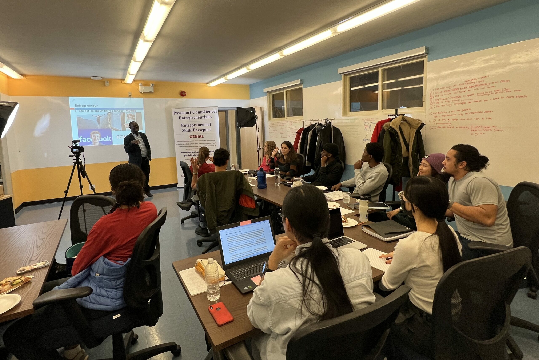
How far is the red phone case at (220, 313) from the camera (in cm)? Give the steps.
Opposite edges: (214, 303), (226, 323)
Actual size ~ 9.5 cm
Size in pixels = sqrt((226 - 214)**2 + (323 - 303)**2) = 23 px
Focal length ~ 300 px
Depth = focal length * actual size / size in pixels = 300 * 9.5 / 23 = 123.9 cm
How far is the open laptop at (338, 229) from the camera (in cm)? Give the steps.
Opposite edges: (329, 208), (358, 249)
Actual size ~ 32.5 cm
Size in pixels = sqrt((358 - 329)**2 + (249 - 208)**2) = 50 px
Depth = focal length * actual size / size in pixels = 300 * 32.5 / 50 = 195.0 cm
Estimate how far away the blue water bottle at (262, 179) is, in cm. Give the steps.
Opposite edges: (261, 168), (262, 188)
Actual size ~ 26.2 cm
Size in pixels = sqrt((262 - 261)**2 + (188 - 168)**2) = 20 px
Depth = focal length * actual size / size in pixels = 300 * 26.2 / 20 = 393.0 cm
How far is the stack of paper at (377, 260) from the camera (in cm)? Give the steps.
Opposite edges: (369, 247), (385, 271)
Actual size ~ 16.4 cm
Size in pixels = sqrt((385 - 369)**2 + (271 - 247)**2) = 29 px
Depth = focal length * actual size / size in pixels = 300 * 16.4 / 29 = 169.7 cm
